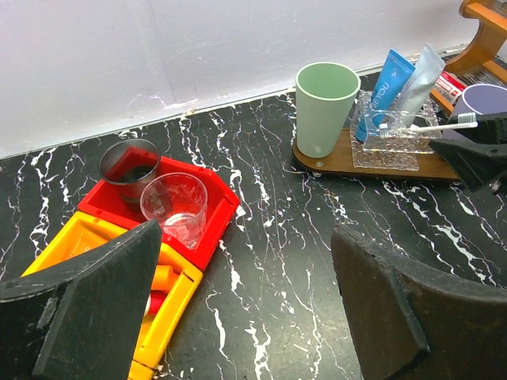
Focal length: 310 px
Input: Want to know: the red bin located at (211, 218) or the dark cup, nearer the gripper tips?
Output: the red bin
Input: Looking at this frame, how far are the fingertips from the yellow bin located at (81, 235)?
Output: ~32.7 cm
